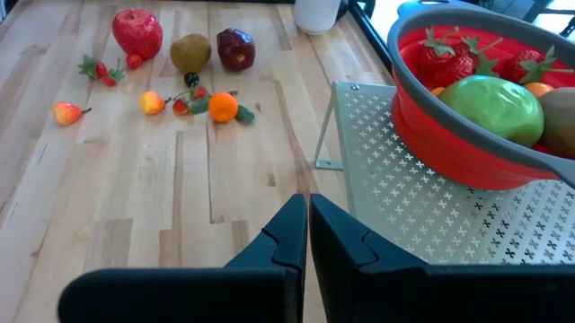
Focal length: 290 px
Operator: To get the kiwi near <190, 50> centred in the shot as soon as possible, should the camera turn right or left?
Robot: Left.
Operator: Imagine arms parked at each side of the frame. Which arm, left or right, would need to stretch less to reach the kiwi?
Robot: Left.
Operator: If this photo were rotated 180 degrees, which would then sit nearer the bottom edge, the kiwi or the orange fruit near <222, 104>?
Robot: The kiwi.
